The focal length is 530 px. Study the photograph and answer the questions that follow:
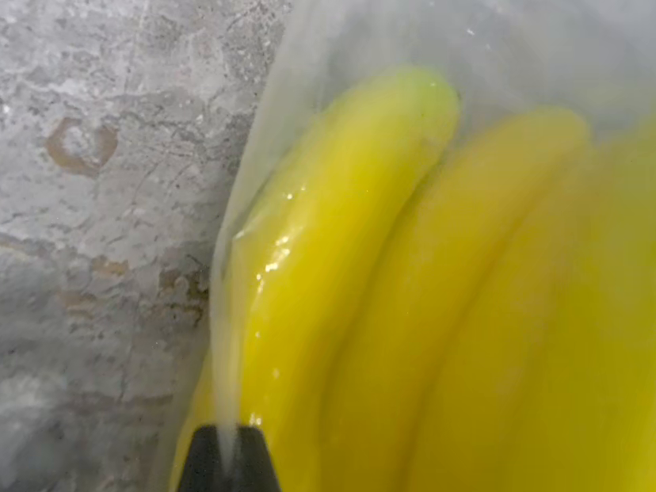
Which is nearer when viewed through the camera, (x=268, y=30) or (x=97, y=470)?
(x=97, y=470)

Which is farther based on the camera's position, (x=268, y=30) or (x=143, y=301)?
(x=268, y=30)

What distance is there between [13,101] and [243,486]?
7.3cm

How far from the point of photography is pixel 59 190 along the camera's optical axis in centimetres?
9.6

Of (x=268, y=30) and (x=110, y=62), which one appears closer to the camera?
(x=110, y=62)

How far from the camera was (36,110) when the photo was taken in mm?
92

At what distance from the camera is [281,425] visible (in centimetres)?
10.9

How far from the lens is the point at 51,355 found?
0.319 ft

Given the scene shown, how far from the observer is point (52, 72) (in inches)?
3.66

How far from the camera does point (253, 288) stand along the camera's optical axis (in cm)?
11.0

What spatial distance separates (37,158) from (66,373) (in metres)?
0.039

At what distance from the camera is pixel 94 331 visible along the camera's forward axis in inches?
4.05

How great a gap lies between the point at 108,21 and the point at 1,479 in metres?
0.084

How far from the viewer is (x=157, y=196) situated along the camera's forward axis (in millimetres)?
111

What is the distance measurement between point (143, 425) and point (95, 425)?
11mm

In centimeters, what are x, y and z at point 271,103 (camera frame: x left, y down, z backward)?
(1.5, -3.4, -13.2)

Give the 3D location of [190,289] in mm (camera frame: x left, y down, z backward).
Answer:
(31, 9, -118)

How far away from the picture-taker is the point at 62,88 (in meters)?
0.095

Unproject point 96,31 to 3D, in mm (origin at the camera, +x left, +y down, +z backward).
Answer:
(48, -41, -99)

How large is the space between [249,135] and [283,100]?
0.014 meters
